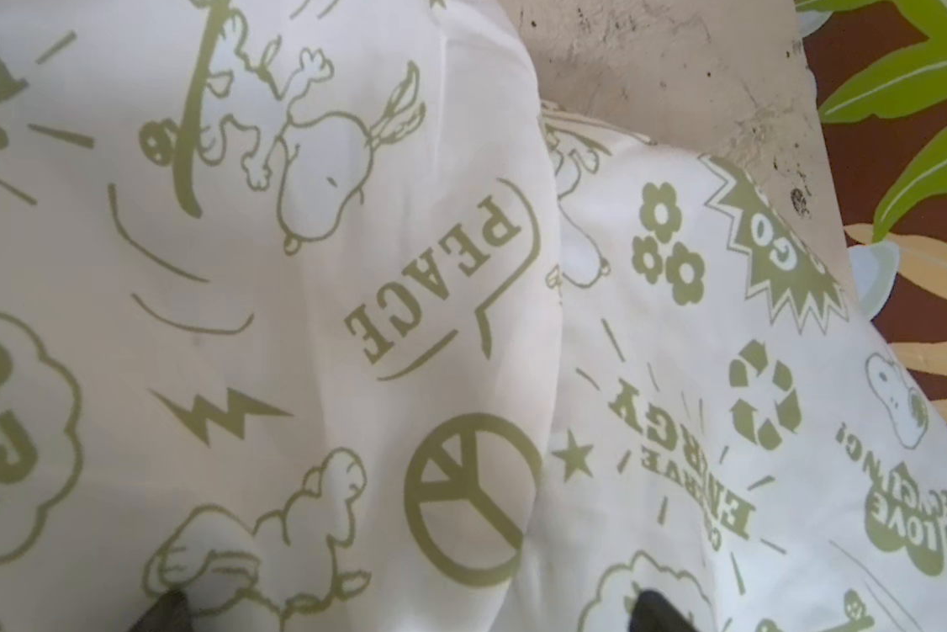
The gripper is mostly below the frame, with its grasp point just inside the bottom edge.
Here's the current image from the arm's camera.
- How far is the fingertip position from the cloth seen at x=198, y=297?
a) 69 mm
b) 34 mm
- a)
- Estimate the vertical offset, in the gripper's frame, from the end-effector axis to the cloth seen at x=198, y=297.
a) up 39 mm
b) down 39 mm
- a)
